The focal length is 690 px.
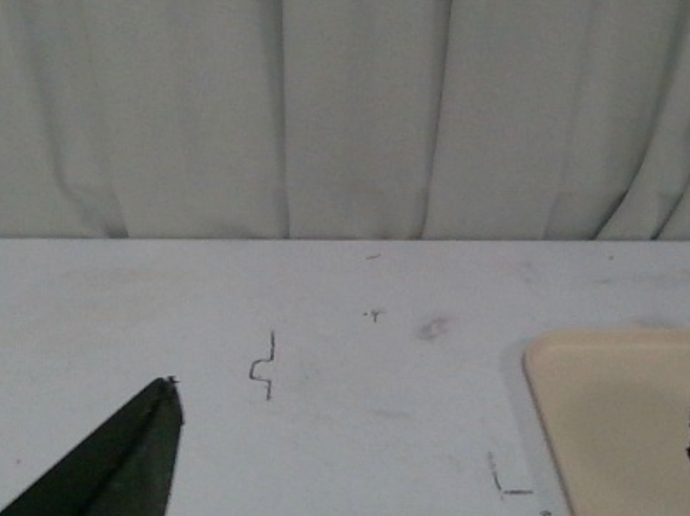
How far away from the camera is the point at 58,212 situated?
0.60m

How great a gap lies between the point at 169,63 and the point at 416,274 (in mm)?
260

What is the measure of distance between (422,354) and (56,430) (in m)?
0.25

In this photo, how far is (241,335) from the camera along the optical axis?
20.27 inches

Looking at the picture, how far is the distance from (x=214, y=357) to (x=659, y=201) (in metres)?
0.41

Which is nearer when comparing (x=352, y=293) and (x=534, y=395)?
(x=534, y=395)

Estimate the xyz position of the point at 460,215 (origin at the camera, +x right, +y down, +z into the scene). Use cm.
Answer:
(10.3, -3.8, 61.3)

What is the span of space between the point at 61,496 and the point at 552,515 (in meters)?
0.36

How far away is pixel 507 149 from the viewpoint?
0.56 metres

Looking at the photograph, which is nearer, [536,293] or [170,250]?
[536,293]

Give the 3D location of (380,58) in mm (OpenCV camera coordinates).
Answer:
(27, -149, 509)

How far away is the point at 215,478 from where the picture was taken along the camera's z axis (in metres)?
0.41

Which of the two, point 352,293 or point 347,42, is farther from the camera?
point 352,293

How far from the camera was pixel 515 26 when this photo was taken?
0.49 metres

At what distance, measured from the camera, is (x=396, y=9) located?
0.49 meters

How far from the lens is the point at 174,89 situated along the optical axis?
0.52m

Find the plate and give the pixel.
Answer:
(621, 470)

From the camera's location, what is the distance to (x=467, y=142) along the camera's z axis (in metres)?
0.56
